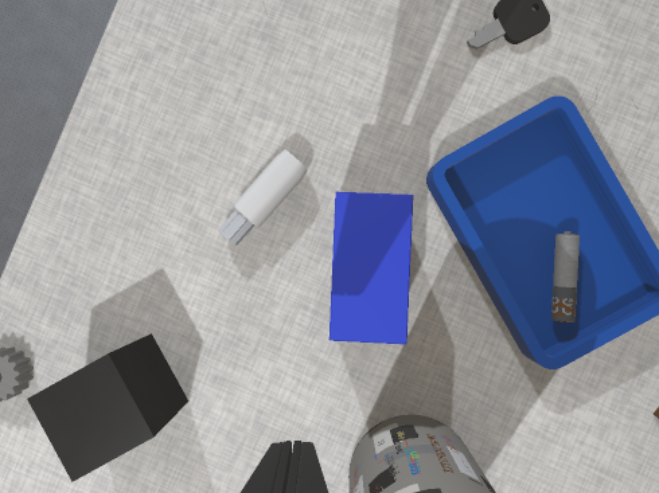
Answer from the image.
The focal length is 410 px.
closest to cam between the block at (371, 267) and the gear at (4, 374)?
the block
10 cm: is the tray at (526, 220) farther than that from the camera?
yes
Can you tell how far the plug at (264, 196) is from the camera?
20.6 cm
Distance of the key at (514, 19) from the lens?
21.5 cm
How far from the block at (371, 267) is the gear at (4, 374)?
20.2 cm
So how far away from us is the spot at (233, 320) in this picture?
22.1 cm
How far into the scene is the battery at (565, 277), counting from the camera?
20.5 cm
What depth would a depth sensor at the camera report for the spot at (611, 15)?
21.8 cm
